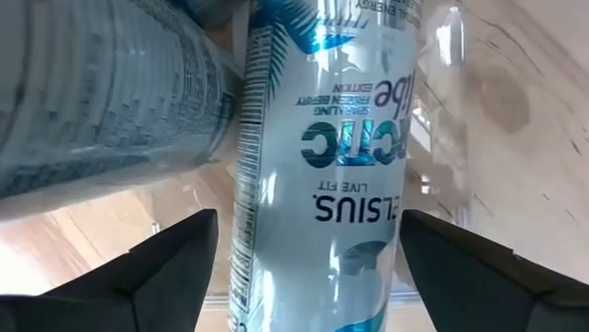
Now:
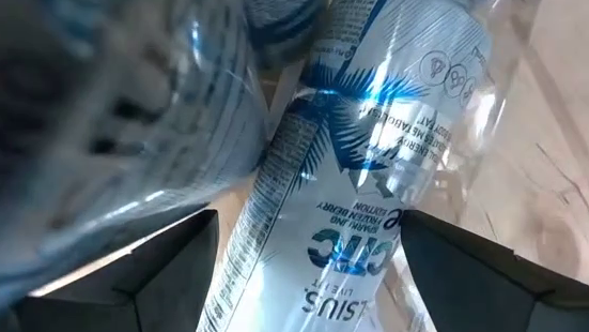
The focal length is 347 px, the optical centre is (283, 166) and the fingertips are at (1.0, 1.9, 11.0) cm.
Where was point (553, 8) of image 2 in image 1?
out of view
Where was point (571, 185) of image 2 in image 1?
[494, 28]
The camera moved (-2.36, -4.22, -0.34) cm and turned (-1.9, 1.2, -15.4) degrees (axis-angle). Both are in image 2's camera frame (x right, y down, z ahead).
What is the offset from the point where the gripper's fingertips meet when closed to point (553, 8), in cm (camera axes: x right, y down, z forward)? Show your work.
Match in image 1: out of view, so can't triangulate
Depth by eye ≈ 13.0 cm
Right of the camera = (x − centre x) × depth ÷ focal length = (553 − 283) × 13.0 ÷ 347 = 10.1 cm
Down from the camera = (y − centre y) × depth ÷ focal length = (8 − 166) × 13.0 ÷ 347 = -5.9 cm
From the fingertips = (right, down, depth) − fingertips = (10.1, -5.9, 13.0) − (1.0, 1.9, 11.0) = (9.1, -7.8, 2.0) cm
Is that point where the fingertips would close? no
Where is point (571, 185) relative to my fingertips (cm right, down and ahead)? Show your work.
Match in image 1: (494, 28)
Lens distortion: small
Without the rotation = (494, 28) rotated by (1.9, -1.2, 15.4) degrees = (517, 77)
Shift in y = 77 − 185 = -108 px
Pixels from centre = 77 − 166 = -89 px
Depth = (focal length × move down − pixels from centre × move ahead) ÷ shift = (347 × (-4.22) − (-89) × (-0.34)) ÷ (-108) = (-1464.34 − 30.26) ÷ (-108) = -1494.6 ÷ (-108) = 13.8 cm
Right of the camera ≈ 11.6 cm
Down from the camera ≈ 0.8 cm
From the fingertips = (right, down, depth) − fingertips = (11.6, 0.8, 13.8) − (1.0, 1.9, 11.0) = (10.6, -1.1, 2.8) cm
Is that point where the fingertips would close? no
